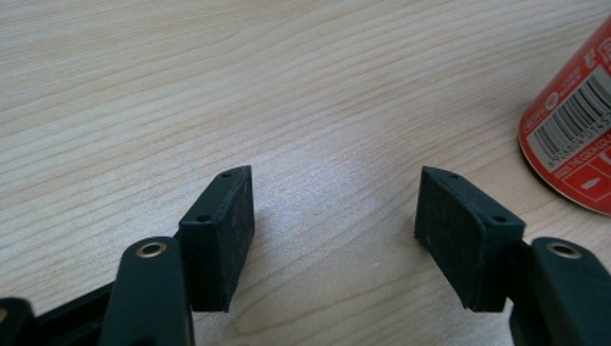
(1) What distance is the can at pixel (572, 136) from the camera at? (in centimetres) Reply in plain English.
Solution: The distance from the camera to the can at pixel (572, 136) is 10.0 cm.
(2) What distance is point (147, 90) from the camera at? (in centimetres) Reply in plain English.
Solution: The distance from the camera to point (147, 90) is 14.2 cm.
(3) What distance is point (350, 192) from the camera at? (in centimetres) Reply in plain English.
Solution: The distance from the camera to point (350, 192) is 11.6 cm.
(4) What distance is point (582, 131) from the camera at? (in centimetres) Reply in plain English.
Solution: The distance from the camera to point (582, 131) is 9.6 cm.
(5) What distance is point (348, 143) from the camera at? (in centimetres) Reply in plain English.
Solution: The distance from the camera to point (348, 143) is 12.7 cm.
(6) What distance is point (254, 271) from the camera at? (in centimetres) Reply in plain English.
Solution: The distance from the camera to point (254, 271) is 10.2 cm.
